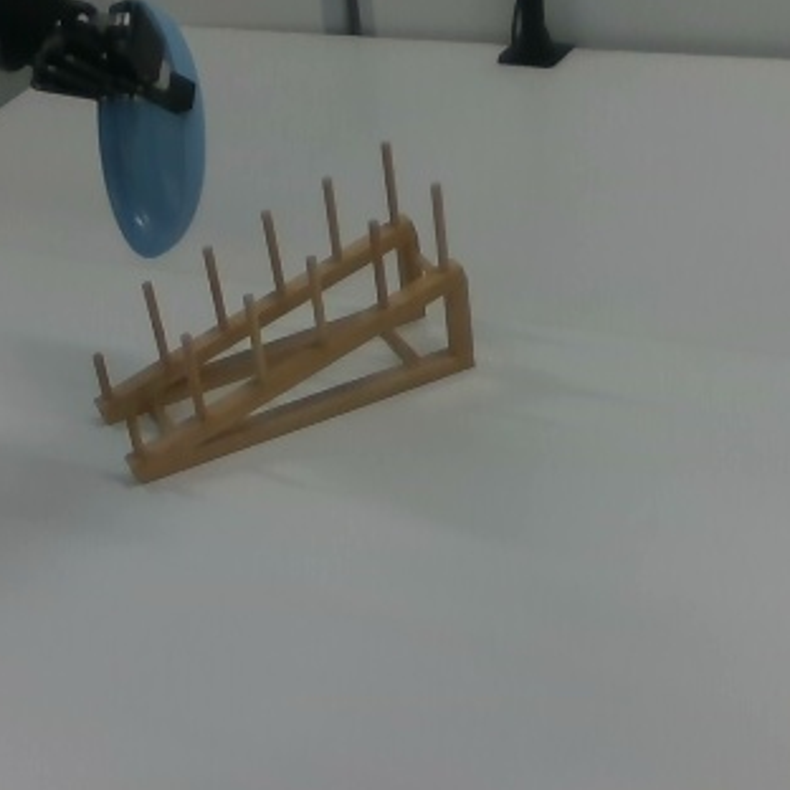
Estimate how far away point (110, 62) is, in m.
1.041
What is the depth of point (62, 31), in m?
1.002
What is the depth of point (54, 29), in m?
1.000
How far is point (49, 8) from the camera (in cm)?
98.7
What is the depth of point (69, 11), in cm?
99.5
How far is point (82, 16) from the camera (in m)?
1.002
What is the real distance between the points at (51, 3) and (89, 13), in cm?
2.7
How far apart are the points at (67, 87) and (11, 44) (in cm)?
10.0
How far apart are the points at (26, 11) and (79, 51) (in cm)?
5.2
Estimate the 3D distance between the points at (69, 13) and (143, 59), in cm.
5.7
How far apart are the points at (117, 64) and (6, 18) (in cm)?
9.2
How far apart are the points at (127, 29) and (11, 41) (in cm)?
7.5
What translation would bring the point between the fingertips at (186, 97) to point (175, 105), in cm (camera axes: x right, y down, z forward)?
-0.7, 0.6, -0.2
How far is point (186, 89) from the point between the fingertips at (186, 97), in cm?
2.0
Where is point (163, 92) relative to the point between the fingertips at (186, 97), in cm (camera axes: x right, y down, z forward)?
-1.4, 0.1, -2.4
